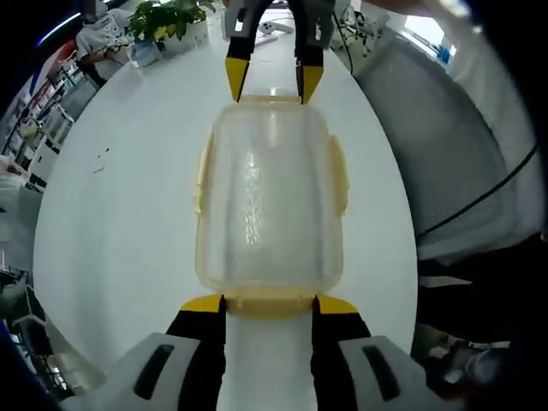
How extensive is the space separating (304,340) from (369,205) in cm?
19.0

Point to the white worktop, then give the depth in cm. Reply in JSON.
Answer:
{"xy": [128, 222], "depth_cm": 22.0}

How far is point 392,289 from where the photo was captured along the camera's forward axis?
0.182 meters

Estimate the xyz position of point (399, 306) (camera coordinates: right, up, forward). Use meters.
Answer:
(0.172, -0.127, 0.173)

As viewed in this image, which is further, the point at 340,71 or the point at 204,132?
the point at 340,71

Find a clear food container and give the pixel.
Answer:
(270, 201)

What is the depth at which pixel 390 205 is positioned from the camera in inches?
8.56

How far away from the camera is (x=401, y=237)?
0.666 feet

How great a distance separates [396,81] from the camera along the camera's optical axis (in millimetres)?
231

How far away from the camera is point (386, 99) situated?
280 mm

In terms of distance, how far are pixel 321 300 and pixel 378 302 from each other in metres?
0.145

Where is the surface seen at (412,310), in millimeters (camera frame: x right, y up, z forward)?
(200, -139, 169)

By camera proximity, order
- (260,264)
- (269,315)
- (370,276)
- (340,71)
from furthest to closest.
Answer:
(340,71), (370,276), (260,264), (269,315)

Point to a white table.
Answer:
(111,222)

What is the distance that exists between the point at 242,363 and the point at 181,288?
0.120 metres

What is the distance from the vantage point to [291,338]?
17.0 centimetres

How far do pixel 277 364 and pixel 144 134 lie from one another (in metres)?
0.450

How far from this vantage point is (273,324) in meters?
0.176

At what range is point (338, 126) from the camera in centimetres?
26.2

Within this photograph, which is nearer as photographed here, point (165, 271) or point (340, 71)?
point (165, 271)
